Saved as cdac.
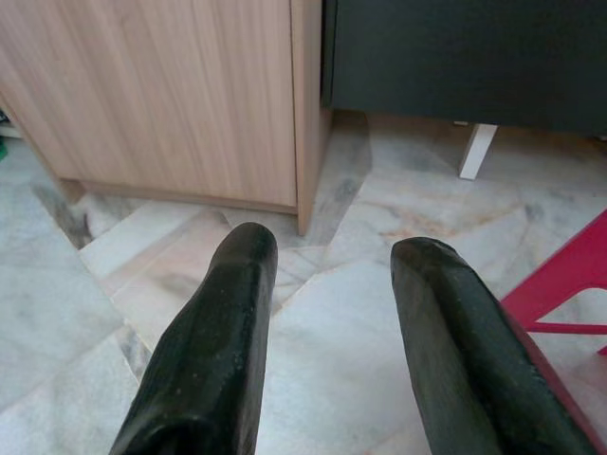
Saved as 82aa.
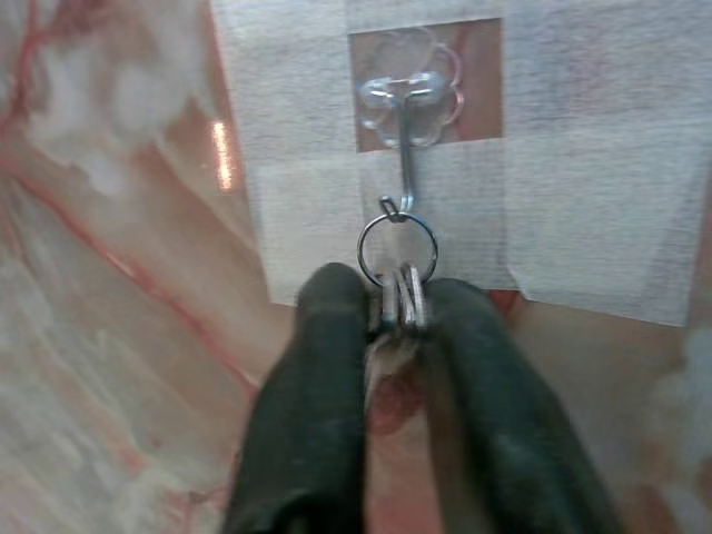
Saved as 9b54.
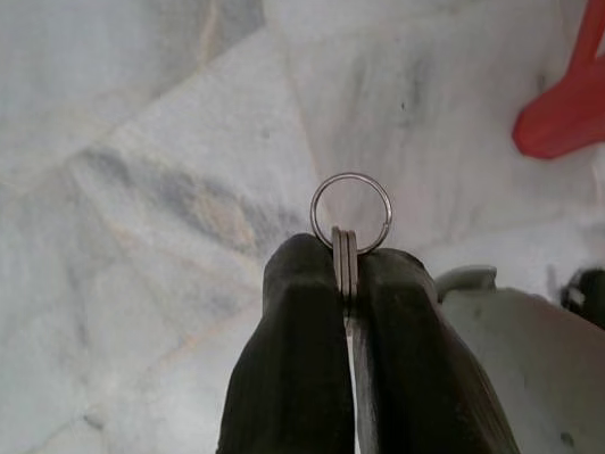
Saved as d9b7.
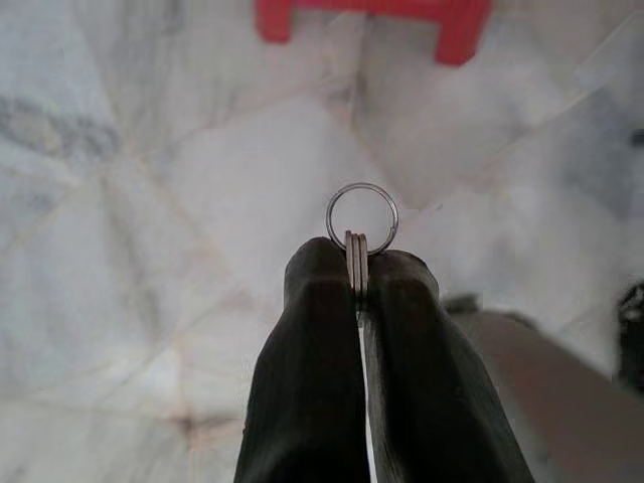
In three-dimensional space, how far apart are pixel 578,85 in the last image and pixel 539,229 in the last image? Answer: roughly 23.5cm
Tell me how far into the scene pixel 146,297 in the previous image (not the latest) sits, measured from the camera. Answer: roughly 67.9cm
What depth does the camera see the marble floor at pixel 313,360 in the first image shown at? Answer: roughly 67.7cm
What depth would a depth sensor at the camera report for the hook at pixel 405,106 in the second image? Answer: roughly 9.4cm
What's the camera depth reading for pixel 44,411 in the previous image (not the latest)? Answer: roughly 69.4cm
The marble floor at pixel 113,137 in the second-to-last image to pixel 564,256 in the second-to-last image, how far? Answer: roughly 66.4cm
